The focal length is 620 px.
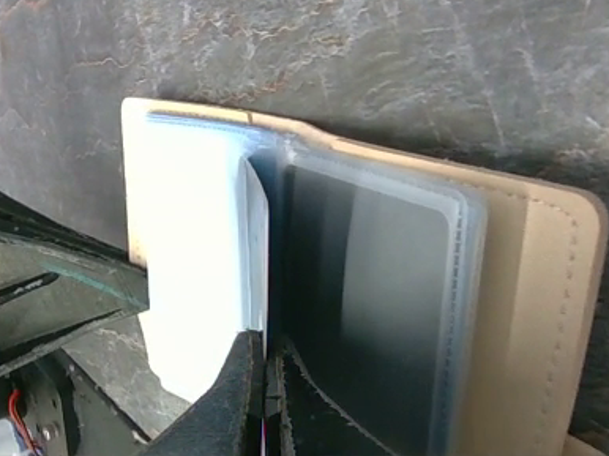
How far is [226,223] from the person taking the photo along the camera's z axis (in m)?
0.175

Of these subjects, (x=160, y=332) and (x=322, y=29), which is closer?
(x=322, y=29)

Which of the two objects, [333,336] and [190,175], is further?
[190,175]

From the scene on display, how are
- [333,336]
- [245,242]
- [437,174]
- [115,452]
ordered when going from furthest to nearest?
[115,452], [245,242], [333,336], [437,174]

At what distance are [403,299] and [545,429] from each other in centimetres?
3.5

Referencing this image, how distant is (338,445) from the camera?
0.266 feet

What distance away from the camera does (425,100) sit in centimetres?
12.6

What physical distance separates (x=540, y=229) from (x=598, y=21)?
33mm

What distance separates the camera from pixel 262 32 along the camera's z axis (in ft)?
0.525

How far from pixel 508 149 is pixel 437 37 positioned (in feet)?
0.085

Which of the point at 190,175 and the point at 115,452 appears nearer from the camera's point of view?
the point at 190,175

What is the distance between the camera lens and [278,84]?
0.159 m

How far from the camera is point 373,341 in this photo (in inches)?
5.22

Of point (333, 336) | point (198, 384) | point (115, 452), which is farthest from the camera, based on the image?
point (115, 452)

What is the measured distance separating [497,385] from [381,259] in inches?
1.31

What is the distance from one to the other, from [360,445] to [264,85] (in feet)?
0.351

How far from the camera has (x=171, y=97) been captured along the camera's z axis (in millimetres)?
199

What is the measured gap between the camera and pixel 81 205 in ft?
0.910

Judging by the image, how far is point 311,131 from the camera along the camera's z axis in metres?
0.150

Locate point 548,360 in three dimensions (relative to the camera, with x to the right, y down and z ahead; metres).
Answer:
(0.041, 0.022, 0.103)

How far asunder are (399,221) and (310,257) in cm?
3.3

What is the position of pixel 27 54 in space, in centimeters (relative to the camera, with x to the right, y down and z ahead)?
(-13.1, -8.2, 29.2)

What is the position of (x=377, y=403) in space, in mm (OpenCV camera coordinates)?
(16, 38, 134)
